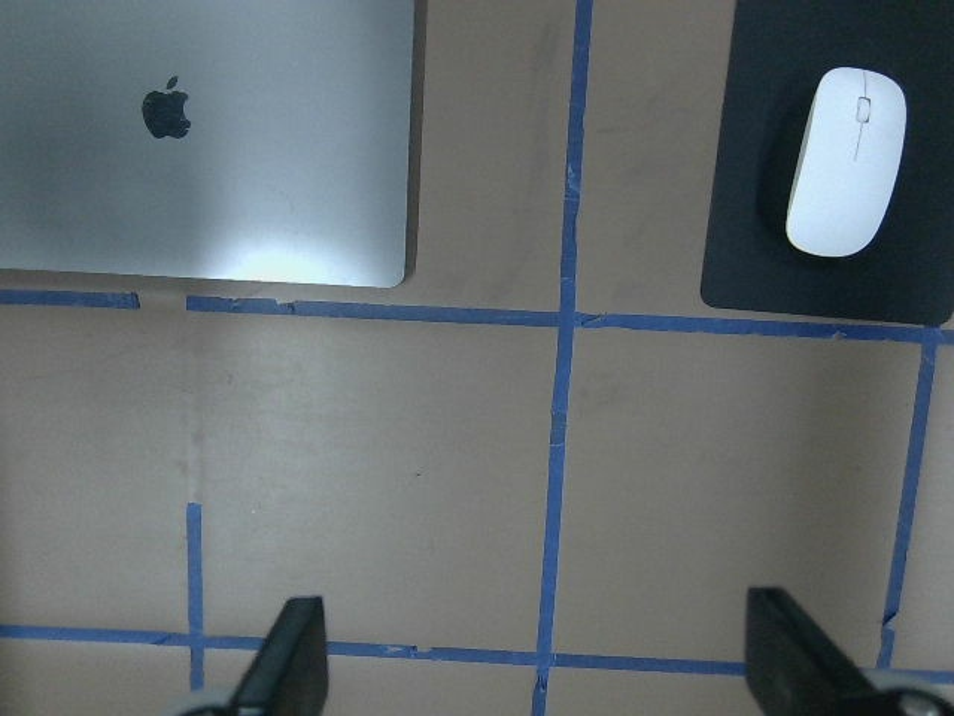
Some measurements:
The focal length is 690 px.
Along the camera's left-right direction, which way would the white mouse have to move to get closer to the silver-grey notebook: right or left?
left
If I nudge the silver-grey notebook closer to the white mouse, which way does it travel in the photo, right or left?
right
